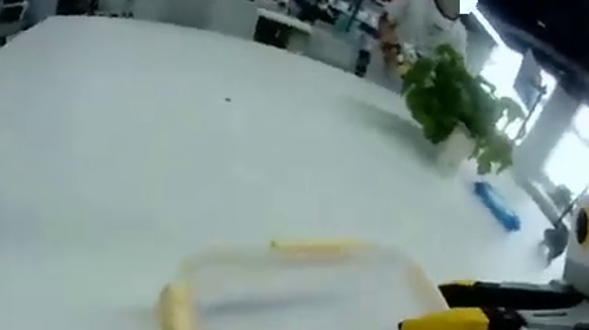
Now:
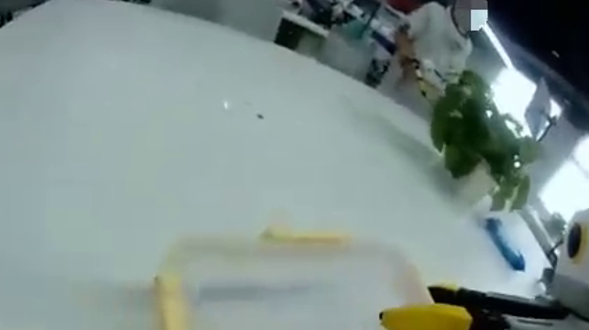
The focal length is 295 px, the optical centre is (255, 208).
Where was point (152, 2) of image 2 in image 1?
[139, 15]
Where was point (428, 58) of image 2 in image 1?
[409, 42]
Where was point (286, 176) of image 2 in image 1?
[251, 144]
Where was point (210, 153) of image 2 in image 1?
[182, 129]
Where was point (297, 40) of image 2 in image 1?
[287, 39]
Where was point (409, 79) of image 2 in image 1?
[391, 64]
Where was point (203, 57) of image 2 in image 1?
[182, 58]
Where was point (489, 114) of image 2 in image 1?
[463, 80]
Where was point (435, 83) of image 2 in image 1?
[413, 62]
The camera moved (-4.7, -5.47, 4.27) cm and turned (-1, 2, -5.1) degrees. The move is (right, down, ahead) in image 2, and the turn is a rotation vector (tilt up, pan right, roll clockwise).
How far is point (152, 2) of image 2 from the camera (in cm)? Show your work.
In image 1: (139, 15)
Lens distortion: too large to triangulate
Depth by eye ≈ 70.9 cm
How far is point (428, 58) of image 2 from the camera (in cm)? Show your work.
In image 1: (409, 42)
Lens distortion: too large to triangulate
Depth by eye ≈ 115.6 cm
